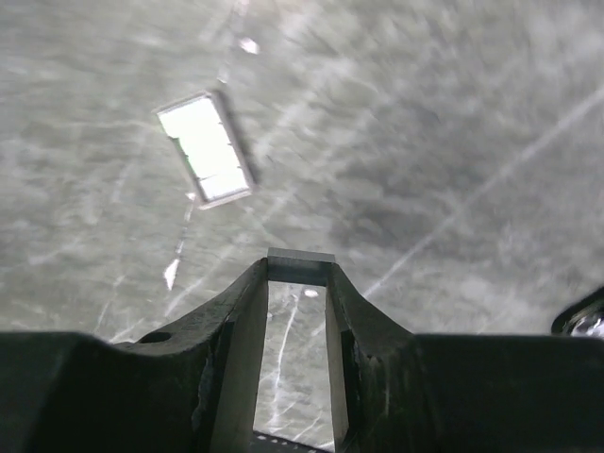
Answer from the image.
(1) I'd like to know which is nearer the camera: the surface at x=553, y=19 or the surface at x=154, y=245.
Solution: the surface at x=553, y=19
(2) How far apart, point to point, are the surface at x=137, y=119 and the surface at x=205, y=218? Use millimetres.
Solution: 63 mm
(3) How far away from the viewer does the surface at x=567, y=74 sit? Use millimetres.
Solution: 177 mm
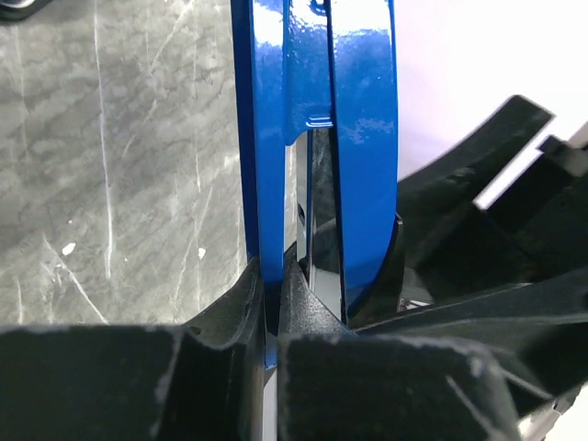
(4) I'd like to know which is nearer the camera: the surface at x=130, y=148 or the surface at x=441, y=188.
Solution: the surface at x=441, y=188
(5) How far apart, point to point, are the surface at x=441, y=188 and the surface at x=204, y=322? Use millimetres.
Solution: 124 mm
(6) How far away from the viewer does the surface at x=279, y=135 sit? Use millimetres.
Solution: 102 mm
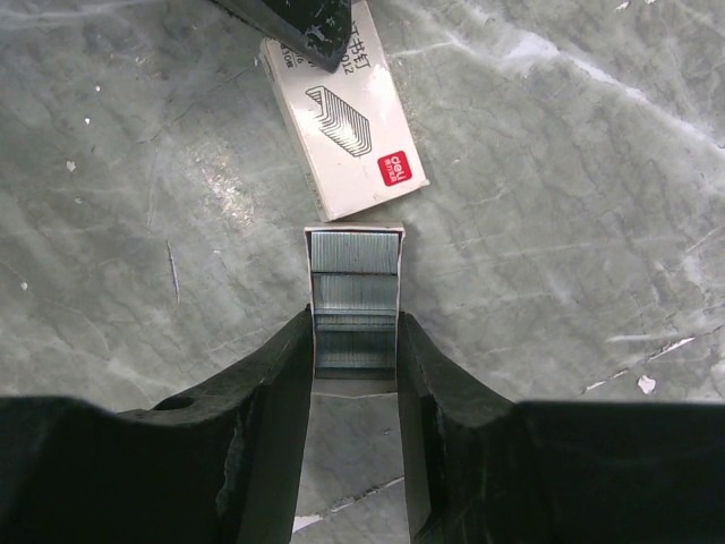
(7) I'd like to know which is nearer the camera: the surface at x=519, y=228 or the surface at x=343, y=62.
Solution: the surface at x=343, y=62
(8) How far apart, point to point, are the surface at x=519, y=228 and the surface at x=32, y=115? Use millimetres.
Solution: 160 mm
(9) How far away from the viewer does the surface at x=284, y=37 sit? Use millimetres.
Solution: 105 mm
